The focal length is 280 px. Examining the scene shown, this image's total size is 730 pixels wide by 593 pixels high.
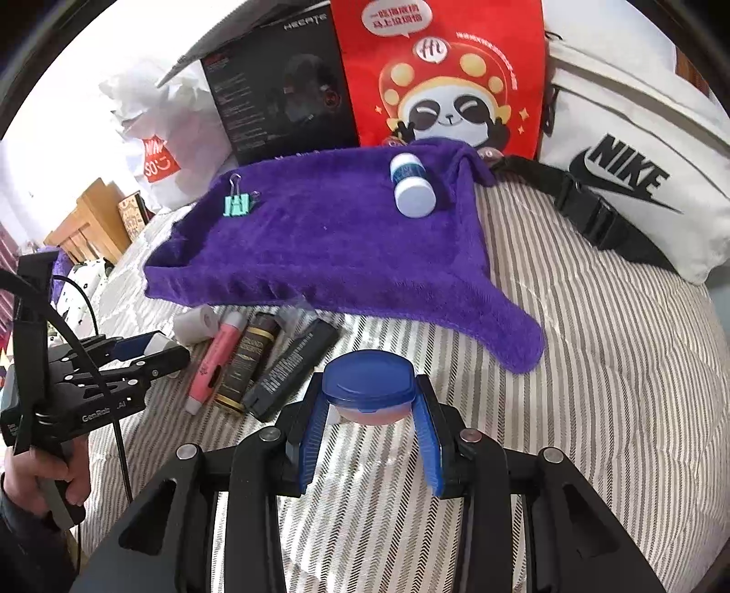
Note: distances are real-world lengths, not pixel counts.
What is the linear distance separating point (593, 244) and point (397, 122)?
10.04 inches

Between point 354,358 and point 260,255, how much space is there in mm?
193

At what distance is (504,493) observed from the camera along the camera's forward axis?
1.95 inches

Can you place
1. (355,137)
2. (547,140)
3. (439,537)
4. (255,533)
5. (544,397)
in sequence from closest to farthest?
1. (255,533)
2. (439,537)
3. (544,397)
4. (547,140)
5. (355,137)

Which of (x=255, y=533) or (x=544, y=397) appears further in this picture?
(x=544, y=397)

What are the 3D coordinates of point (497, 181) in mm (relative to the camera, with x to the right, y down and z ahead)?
(149, -151, 281)

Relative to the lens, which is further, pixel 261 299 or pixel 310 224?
pixel 310 224

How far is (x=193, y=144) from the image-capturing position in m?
0.31

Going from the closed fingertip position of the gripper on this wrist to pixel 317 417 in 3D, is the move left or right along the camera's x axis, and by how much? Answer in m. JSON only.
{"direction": "left", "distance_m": 0.019}

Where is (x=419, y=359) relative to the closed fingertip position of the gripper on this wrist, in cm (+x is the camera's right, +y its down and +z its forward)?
(2.9, -0.6, 4.2)

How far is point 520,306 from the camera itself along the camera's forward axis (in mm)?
182

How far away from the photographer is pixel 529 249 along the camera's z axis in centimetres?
21.3

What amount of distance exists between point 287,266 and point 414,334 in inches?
3.85

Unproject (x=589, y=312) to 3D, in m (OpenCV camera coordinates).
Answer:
(0.167, 0.002, 0.167)

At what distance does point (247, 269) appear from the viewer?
0.635ft

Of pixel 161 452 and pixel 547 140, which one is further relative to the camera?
pixel 547 140

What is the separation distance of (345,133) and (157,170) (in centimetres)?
30.5

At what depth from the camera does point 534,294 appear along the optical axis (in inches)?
7.32

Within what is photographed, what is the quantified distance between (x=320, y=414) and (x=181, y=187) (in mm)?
463

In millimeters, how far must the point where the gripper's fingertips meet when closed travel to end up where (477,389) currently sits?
68

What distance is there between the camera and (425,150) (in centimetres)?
27.2

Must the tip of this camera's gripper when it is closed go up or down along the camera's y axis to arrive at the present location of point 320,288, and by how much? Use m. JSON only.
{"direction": "up", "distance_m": 0.050}

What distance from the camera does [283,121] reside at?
0.32 metres

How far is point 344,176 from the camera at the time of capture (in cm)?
31.2

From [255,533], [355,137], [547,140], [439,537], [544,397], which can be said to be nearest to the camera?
[255,533]

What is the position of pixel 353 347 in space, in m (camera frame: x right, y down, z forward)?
(-0.011, 0.025, 0.185)

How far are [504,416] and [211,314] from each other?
229mm
